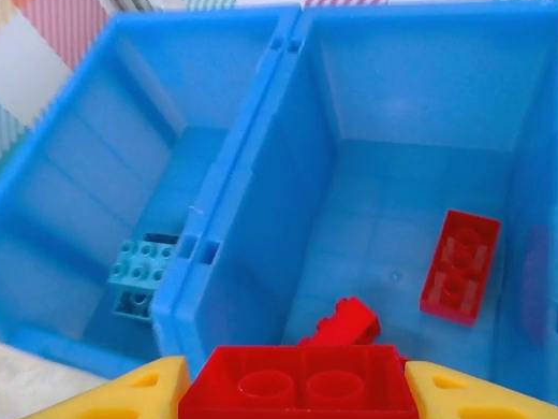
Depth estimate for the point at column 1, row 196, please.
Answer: 0.25 metres.
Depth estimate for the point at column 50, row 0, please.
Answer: 0.48 metres.
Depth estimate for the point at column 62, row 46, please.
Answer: 0.51 metres.
